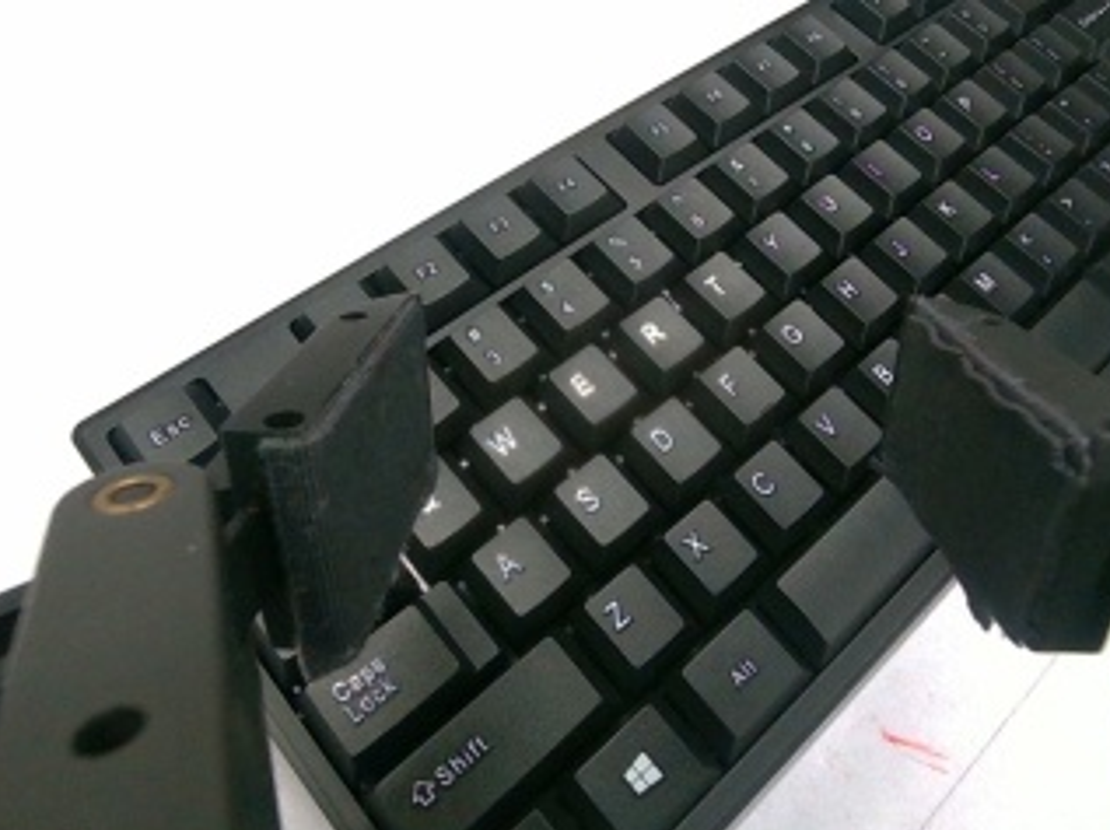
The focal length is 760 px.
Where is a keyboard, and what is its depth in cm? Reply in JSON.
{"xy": [1034, 159], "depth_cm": 19.0}
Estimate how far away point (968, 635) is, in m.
0.15
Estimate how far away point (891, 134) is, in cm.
18.9
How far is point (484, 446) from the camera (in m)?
0.14
